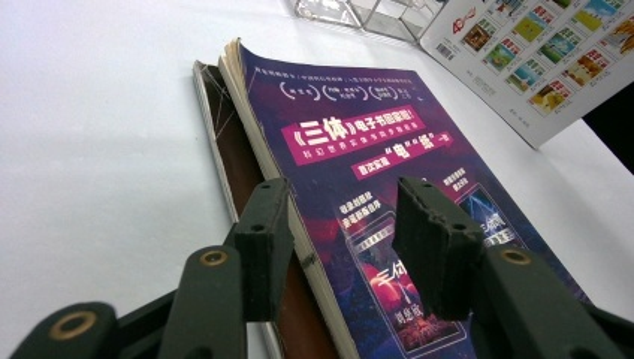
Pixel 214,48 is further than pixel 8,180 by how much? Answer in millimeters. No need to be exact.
98
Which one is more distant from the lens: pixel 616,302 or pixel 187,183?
pixel 616,302
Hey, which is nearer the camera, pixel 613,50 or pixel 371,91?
pixel 371,91
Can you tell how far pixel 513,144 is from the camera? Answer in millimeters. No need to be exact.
351
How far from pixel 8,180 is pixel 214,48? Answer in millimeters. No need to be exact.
144
